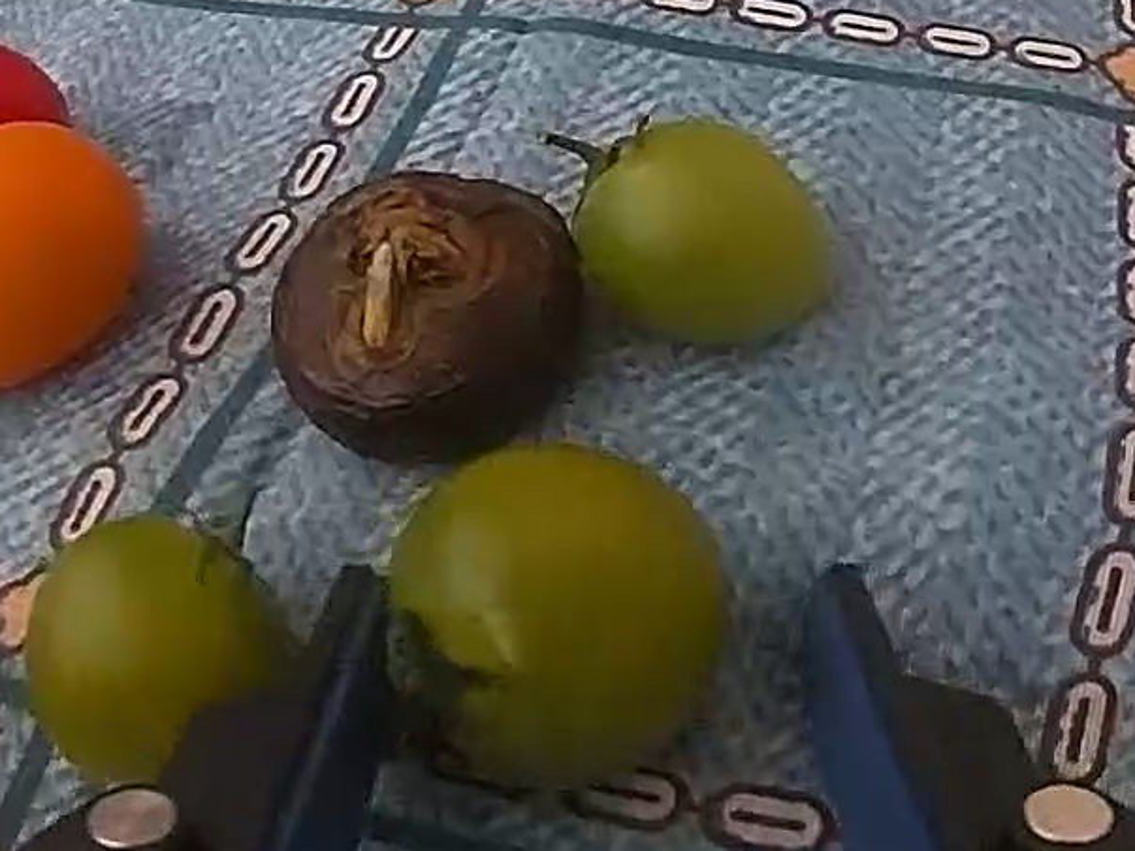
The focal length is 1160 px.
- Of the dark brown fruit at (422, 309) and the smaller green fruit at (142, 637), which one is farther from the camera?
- the dark brown fruit
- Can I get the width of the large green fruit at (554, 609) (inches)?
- 1.3 inches
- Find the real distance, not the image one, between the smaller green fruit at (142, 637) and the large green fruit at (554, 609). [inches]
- 1.7 inches
